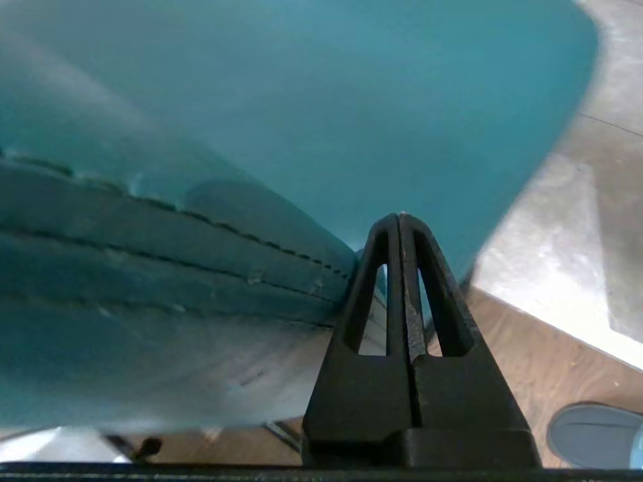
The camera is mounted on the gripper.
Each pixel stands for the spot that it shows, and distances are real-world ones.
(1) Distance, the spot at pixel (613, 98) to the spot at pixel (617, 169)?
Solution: ~9.5 inches
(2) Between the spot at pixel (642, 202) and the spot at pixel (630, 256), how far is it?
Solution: ~6.5 inches
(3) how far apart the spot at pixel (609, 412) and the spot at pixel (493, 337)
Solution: ~8.6 inches
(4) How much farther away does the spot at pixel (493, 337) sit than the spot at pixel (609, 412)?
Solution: ~5.3 inches
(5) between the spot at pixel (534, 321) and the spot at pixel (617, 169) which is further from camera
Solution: the spot at pixel (617, 169)
